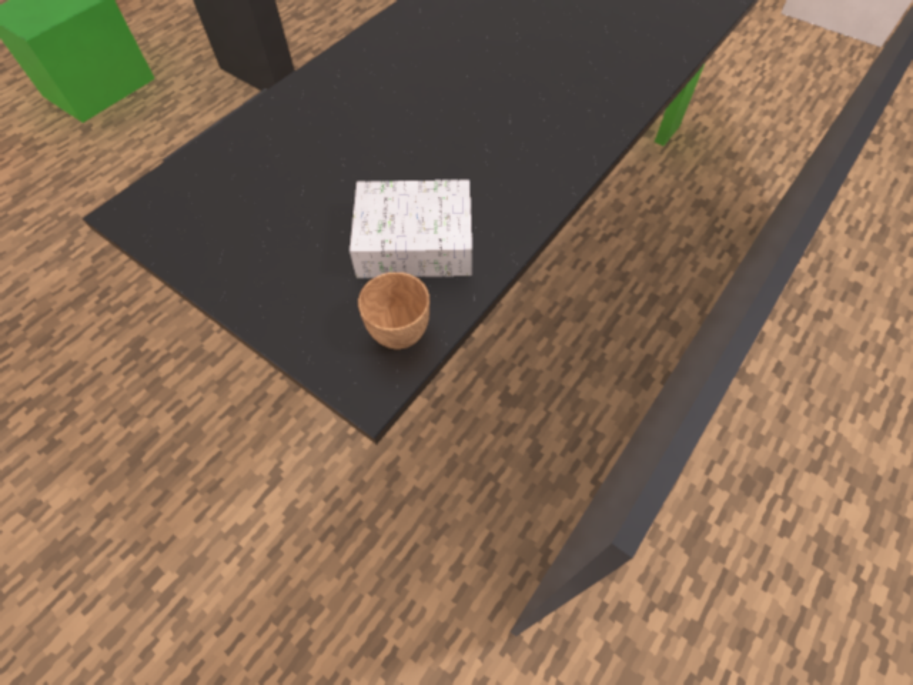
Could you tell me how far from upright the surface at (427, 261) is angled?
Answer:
0 deg
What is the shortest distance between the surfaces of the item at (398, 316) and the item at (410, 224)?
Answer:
5.1 cm
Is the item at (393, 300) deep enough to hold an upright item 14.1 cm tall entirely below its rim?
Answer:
no
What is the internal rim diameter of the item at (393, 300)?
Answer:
10.1 cm
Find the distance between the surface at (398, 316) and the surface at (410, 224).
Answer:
15.4 cm
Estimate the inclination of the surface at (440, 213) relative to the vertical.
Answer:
90 deg
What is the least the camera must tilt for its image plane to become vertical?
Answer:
59 deg
